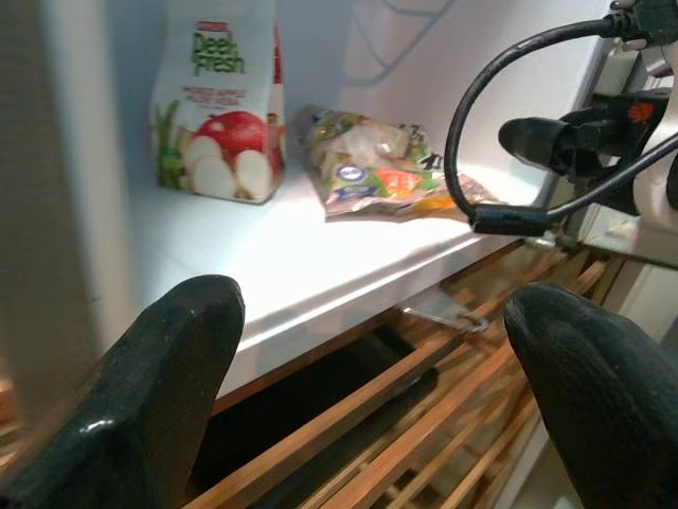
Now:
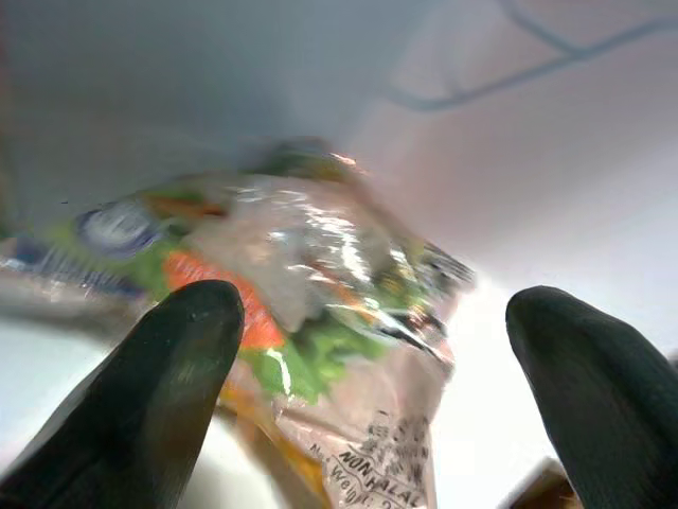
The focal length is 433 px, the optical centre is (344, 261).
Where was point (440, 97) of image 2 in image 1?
[377, 71]
